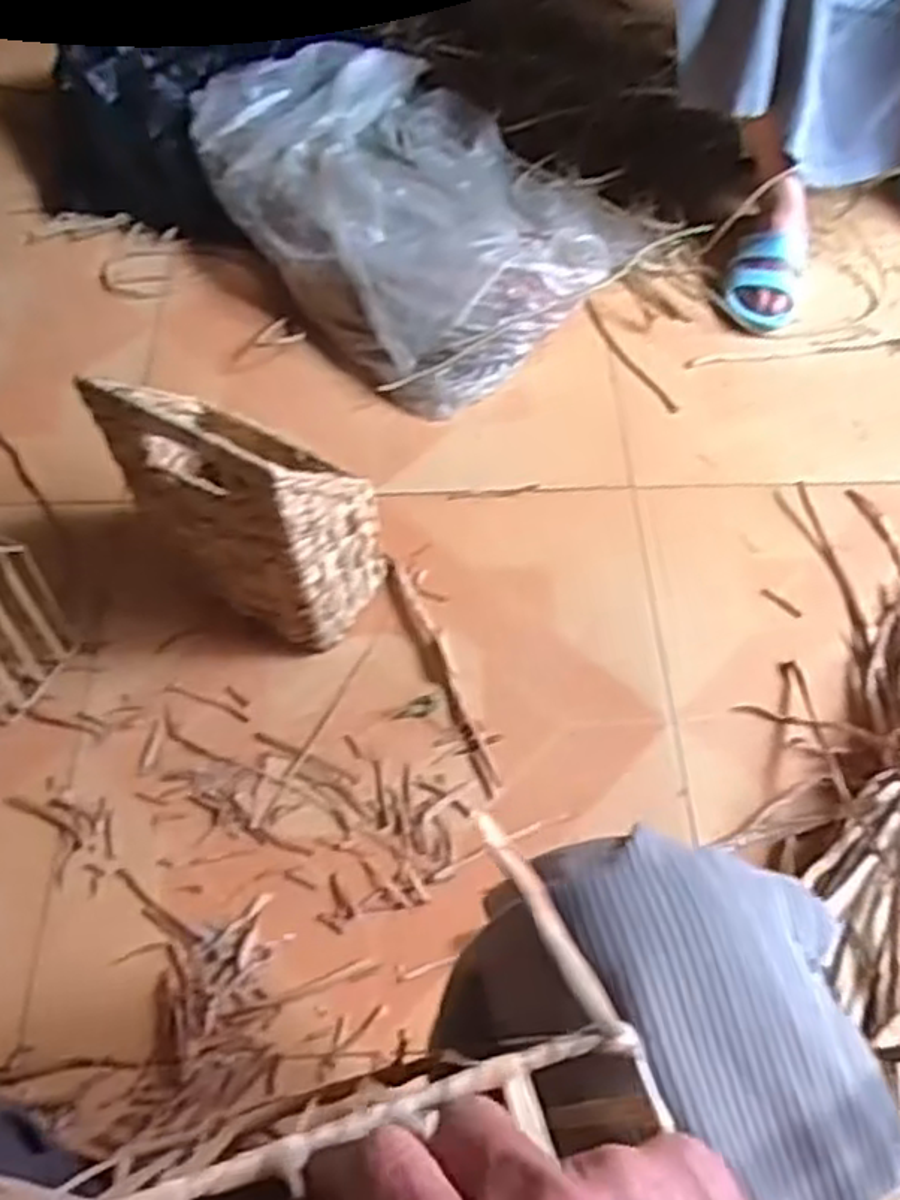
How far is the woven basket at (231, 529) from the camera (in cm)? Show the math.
Endpoints: (79, 395), (385, 562)
Actual size ≈ 33.4 cm
Size in pixels = sqrt((385 - 79)^2 + (562 - 395)^2) = 349 px
Focal length ≈ 950 px
Distance from the camera = focal length * actual size / size in pixels = 950 * 33.4 / 349 = 90.9 cm
